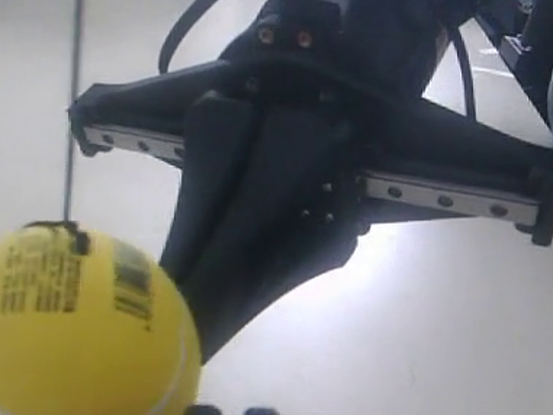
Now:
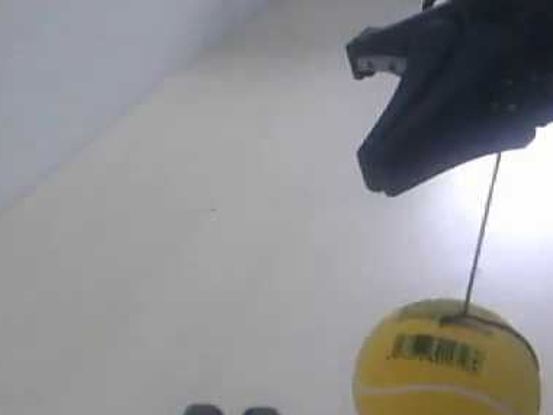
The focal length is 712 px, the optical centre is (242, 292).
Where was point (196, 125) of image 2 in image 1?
out of view
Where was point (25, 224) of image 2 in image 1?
out of view
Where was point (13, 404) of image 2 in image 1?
out of view
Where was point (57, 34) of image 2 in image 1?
out of view
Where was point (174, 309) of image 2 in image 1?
out of view
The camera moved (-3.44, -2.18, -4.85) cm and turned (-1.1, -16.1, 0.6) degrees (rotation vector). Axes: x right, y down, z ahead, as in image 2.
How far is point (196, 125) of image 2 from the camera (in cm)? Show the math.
Same point in image 1: out of view, so can't triangulate
Depth ≈ 75.2 cm
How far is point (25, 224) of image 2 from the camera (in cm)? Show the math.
Same point in image 1: out of view, so can't triangulate
Depth ≈ 60.2 cm
